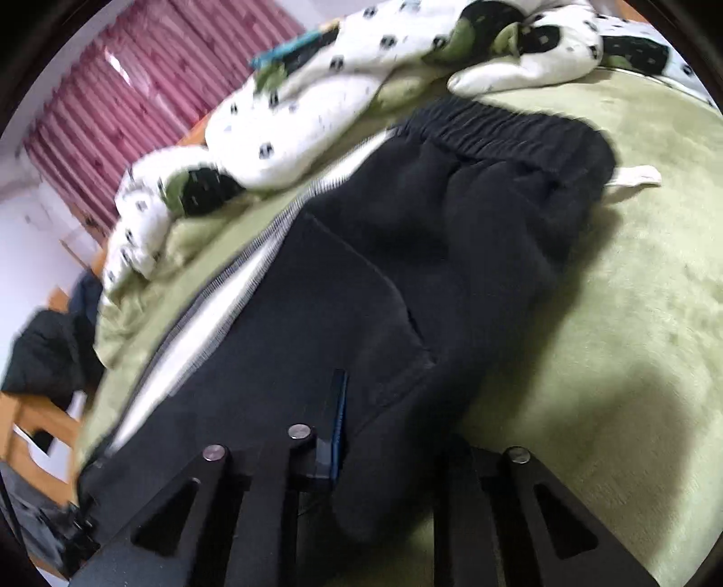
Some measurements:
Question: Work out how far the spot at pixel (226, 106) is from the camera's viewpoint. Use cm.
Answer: Looks like 42.2 cm.

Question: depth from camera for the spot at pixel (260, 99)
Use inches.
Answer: About 14.8 in from the camera.

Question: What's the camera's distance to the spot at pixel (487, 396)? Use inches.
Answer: Depth: 3.8 in.

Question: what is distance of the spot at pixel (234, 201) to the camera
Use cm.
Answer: The spot at pixel (234, 201) sits about 44.3 cm away.

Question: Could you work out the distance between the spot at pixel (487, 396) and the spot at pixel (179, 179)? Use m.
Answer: Close to 0.578 m.

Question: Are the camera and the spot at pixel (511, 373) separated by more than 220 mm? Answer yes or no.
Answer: no

